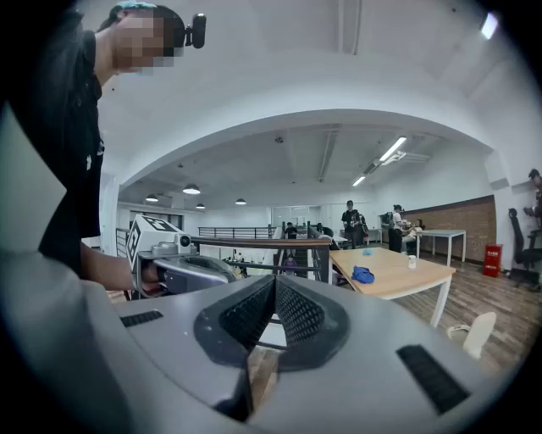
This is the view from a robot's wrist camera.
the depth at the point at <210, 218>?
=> Approx. 6.51 m.
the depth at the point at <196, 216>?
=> Approx. 6.57 m.
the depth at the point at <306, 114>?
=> Approx. 1.04 m.
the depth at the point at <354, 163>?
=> Approx. 4.33 m.
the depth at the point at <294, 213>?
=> Approx. 6.24 m.
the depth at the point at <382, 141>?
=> Approx. 2.81 m.
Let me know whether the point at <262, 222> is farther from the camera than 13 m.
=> No.
